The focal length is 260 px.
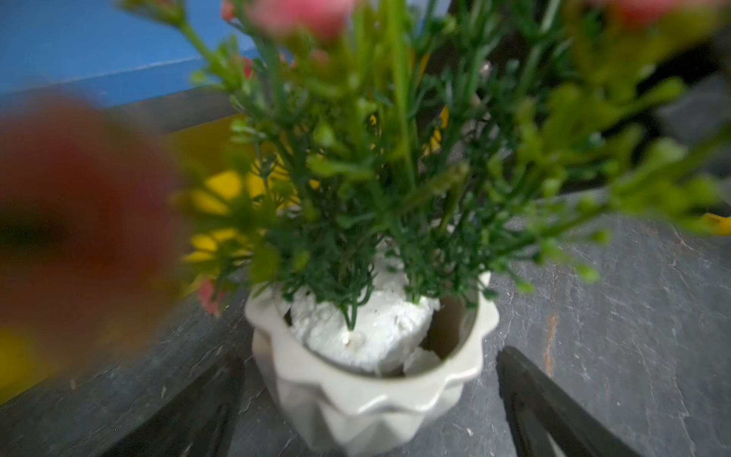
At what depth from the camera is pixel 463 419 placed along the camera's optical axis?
0.158 meters

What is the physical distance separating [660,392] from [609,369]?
0.033 metres

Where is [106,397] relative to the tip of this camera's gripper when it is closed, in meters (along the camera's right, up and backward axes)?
(-0.153, -0.045, -0.053)

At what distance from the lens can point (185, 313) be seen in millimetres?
181

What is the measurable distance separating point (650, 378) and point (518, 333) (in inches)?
3.62

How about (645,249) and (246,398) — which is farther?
(645,249)

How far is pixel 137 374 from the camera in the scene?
0.156 metres

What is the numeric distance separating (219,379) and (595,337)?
0.834 ft

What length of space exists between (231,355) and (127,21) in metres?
0.168

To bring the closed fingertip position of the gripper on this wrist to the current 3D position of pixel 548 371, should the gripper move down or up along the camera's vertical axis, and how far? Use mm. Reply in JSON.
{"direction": "down", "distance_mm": 48}

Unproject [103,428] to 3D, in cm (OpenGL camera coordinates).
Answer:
(-14.6, -10.6, -14.0)

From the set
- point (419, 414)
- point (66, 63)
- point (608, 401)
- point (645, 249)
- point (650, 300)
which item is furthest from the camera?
point (645, 249)

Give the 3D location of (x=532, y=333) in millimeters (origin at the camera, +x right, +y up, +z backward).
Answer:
(125, -80, -195)

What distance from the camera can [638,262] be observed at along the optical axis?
24.8 cm

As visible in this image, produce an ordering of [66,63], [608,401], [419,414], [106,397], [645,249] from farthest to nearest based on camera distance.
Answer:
[645,249]
[608,401]
[106,397]
[66,63]
[419,414]

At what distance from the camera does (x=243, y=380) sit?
9.6cm

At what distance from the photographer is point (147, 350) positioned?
0.540 feet

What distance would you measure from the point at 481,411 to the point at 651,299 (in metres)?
0.193

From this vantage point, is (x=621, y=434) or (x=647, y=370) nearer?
(x=621, y=434)

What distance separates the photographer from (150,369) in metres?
0.159

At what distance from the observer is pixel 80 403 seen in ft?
0.478

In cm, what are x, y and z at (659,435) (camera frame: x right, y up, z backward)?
(18.4, -12.7, -16.1)

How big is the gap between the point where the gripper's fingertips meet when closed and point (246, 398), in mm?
107

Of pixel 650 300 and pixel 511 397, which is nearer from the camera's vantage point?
pixel 511 397

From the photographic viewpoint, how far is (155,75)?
0.353 feet

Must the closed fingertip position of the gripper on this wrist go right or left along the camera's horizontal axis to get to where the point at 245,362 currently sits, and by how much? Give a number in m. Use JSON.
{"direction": "left", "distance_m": 0.080}

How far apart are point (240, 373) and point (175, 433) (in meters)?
0.030
